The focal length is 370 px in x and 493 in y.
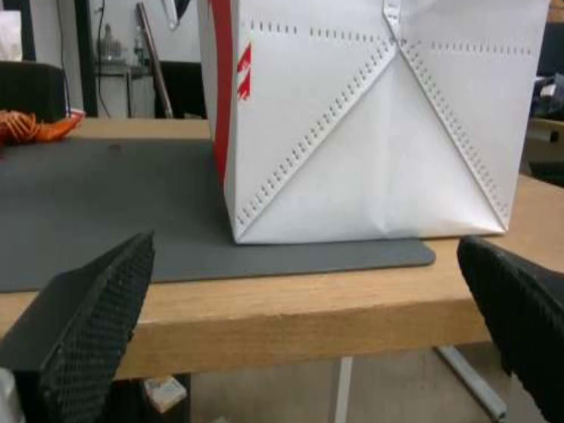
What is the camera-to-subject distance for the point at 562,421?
0.268 ft

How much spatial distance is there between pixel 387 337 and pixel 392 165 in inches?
3.55

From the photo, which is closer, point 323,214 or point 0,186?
point 323,214

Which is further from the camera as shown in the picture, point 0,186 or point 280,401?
point 280,401

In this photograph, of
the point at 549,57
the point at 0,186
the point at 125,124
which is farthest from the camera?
the point at 549,57

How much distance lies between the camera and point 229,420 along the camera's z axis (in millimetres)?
1239

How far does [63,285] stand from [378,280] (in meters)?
0.155

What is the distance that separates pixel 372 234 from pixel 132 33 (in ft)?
9.202

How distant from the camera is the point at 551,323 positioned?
84 mm

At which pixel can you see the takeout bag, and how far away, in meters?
(379,105), 0.226 meters

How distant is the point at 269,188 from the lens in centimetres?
22.2

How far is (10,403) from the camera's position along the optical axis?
0.060 m

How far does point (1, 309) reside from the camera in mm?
165

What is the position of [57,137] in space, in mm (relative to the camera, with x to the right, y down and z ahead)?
(-320, -79, 518)

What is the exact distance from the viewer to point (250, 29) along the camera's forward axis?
20.1cm

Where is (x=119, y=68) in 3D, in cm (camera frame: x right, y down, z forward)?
(-77.6, -51.0, 174.3)

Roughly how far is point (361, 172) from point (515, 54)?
11.3cm

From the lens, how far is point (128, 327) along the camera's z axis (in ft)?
0.321
